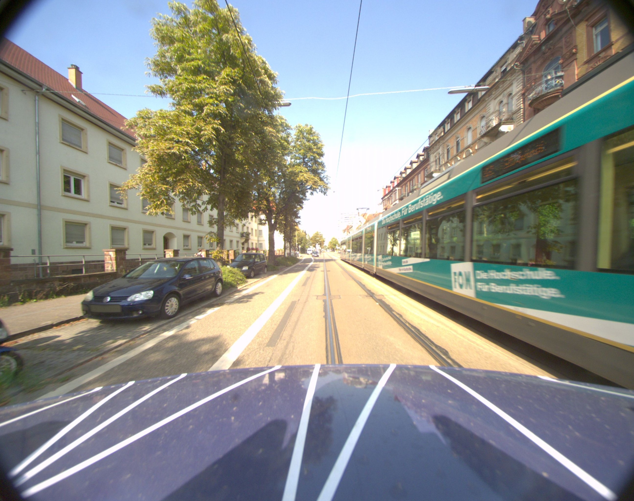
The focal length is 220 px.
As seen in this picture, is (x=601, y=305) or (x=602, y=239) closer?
(x=601, y=305)

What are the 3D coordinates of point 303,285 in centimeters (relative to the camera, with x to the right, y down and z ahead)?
(-71, 154, 1074)

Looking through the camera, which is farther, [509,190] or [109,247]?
[109,247]

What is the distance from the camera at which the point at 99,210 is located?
48.5ft

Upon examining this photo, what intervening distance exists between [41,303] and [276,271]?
483 inches

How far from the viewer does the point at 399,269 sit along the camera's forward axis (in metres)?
7.49

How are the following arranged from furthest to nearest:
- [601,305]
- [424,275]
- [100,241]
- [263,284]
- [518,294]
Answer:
[100,241] → [263,284] → [424,275] → [518,294] → [601,305]

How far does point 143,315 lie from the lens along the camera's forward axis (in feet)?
15.9

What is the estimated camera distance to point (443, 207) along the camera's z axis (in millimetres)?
4737

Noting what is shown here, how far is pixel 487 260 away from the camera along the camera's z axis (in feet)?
12.4

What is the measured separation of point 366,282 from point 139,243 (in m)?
18.3

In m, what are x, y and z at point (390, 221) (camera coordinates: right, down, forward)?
(2.75, -1.19, 8.46)

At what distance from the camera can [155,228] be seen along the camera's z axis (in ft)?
64.3

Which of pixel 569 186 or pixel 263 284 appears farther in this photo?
pixel 263 284

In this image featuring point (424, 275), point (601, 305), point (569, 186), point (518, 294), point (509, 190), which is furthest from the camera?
point (424, 275)

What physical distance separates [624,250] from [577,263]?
190 centimetres

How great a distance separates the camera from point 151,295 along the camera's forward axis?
515 cm

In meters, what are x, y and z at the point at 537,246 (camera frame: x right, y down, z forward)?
(4.72, -0.14, 4.80)

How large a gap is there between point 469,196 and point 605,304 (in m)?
2.42

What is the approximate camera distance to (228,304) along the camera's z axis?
7.67 m

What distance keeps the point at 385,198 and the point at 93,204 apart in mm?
57089

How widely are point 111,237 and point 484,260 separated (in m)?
21.2

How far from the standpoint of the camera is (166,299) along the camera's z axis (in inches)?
215
